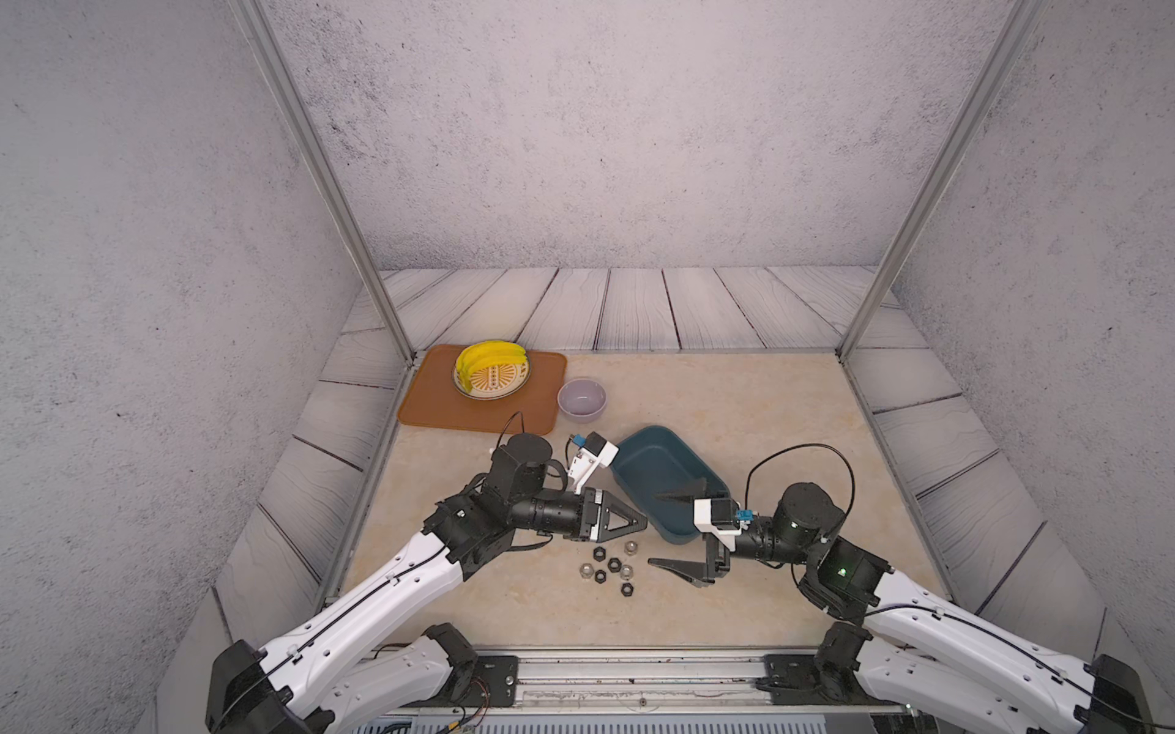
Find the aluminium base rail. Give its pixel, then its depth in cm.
(719, 677), 76.1 cm
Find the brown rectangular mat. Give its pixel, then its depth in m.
(432, 394), 1.138 m
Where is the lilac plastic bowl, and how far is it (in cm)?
(581, 399), 109.3 cm
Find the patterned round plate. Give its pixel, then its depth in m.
(497, 383), 1.159 m
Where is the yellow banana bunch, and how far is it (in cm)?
(476, 355), 115.1 cm
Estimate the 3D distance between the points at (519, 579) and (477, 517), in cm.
38.3
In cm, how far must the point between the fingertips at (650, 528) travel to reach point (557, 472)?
16.9
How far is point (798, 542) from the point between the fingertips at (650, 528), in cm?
18.5
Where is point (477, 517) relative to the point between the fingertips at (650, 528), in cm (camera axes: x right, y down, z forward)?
-21.1, -4.0, -8.7
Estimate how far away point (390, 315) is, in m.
1.145
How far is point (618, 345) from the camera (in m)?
1.256
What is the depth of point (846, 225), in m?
0.997
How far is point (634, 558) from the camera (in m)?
0.883
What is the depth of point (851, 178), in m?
0.921
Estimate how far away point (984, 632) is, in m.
0.474
